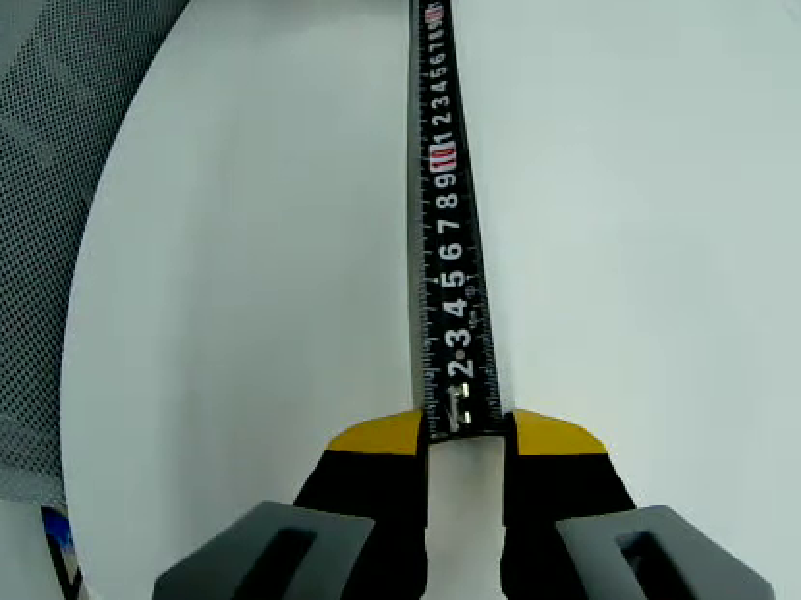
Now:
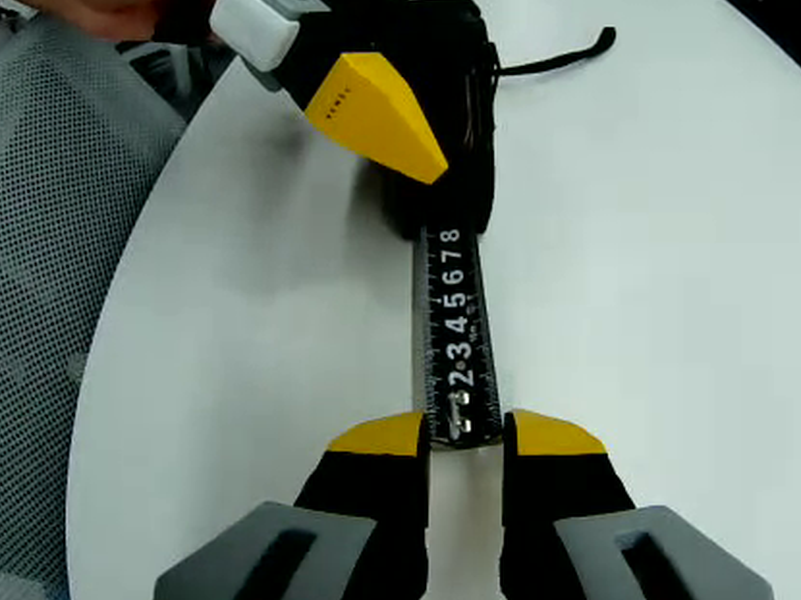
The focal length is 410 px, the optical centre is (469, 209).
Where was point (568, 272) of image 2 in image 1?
[517, 10]
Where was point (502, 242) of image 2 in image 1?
out of view
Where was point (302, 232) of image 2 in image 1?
out of view
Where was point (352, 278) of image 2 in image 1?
[364, 15]
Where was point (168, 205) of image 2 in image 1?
[207, 6]
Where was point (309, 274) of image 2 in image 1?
[331, 17]
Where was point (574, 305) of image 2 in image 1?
[521, 26]
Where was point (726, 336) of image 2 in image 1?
[639, 57]
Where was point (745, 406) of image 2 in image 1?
[660, 99]
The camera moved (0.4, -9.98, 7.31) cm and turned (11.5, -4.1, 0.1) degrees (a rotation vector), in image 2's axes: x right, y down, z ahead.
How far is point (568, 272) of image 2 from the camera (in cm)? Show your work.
In image 1: (517, 10)
Lens distortion: too large to triangulate
Depth by eye: about 16.9 cm
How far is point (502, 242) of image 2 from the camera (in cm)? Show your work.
In image 1: out of view, so can't triangulate
Depth by eye: about 17.9 cm
